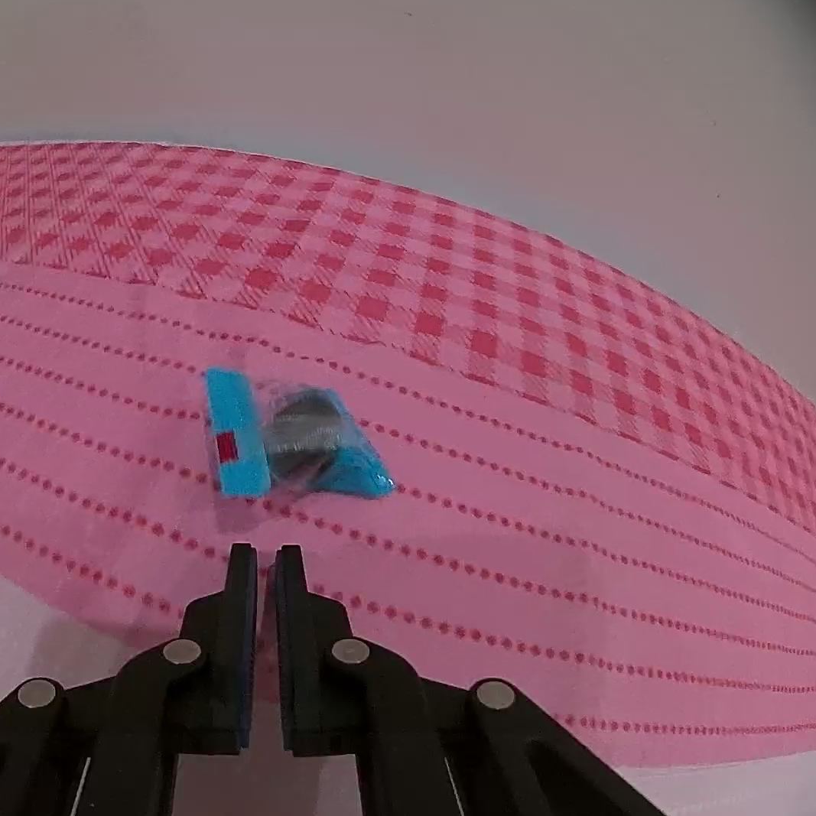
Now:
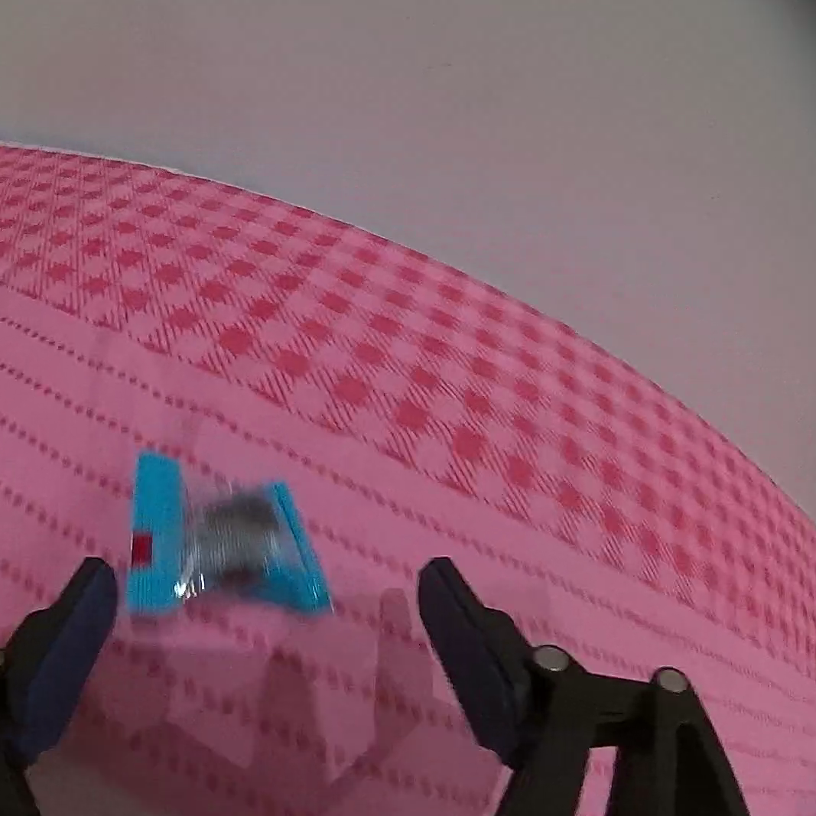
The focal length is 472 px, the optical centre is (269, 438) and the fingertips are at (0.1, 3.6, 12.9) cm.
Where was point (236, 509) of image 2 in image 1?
[303, 406]
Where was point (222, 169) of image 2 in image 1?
[210, 136]
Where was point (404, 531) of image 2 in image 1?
[442, 420]
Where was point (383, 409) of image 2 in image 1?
[404, 321]
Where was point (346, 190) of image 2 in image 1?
[325, 134]
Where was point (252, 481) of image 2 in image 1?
[305, 388]
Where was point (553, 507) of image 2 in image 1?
[569, 392]
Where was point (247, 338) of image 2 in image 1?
[271, 275]
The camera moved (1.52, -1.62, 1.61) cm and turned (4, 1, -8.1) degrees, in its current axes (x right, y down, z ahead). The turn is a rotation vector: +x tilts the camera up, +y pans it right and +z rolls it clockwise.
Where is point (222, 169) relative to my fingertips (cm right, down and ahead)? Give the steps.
Match in image 1: (210, 136)
Lens distortion: too large to triangulate
Depth ≈ 28.2 cm
Right of the camera ≈ -3.2 cm
Down from the camera ≈ -18.3 cm
From the fingertips = (right, down, depth) - fingertips = (-3.2, -18.3, 28.2) - (0.1, 3.6, 12.9) = (-3.3, -21.9, 15.3) cm
Would closing now pinch that exact spot? no
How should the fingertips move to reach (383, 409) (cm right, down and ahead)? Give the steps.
Match in image 1: (404, 321)
Lens distortion: too large to triangulate
Depth ≈ 17.2 cm
Right of the camera ≈ 4.3 cm
Down from the camera ≈ -1.1 cm
From the fingertips = (right, down, depth) - fingertips = (4.3, -1.1, 17.2) - (0.1, 3.6, 12.9) = (4.2, -4.7, 4.3) cm
Would closing now pinch that exact spot? no
